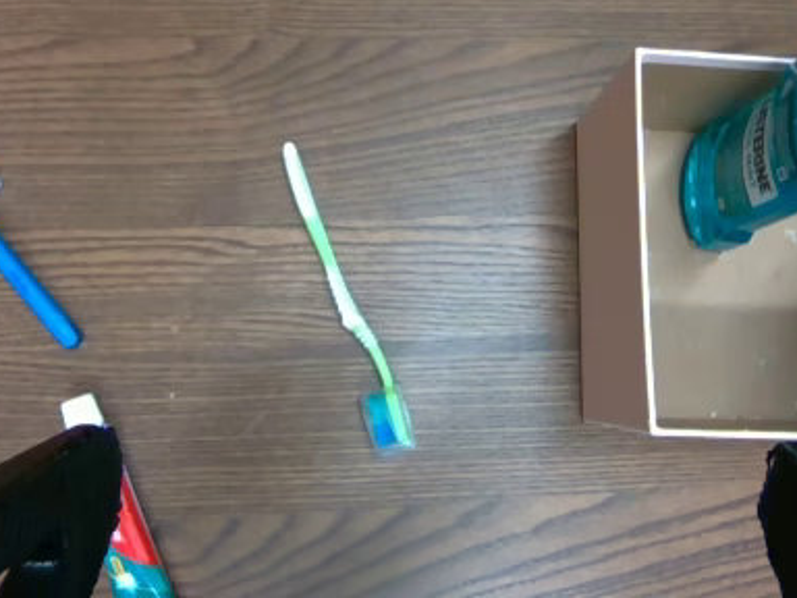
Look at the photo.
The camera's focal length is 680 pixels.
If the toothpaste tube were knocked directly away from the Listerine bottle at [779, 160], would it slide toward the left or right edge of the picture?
left
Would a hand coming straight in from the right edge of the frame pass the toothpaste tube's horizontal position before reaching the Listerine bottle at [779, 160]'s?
no
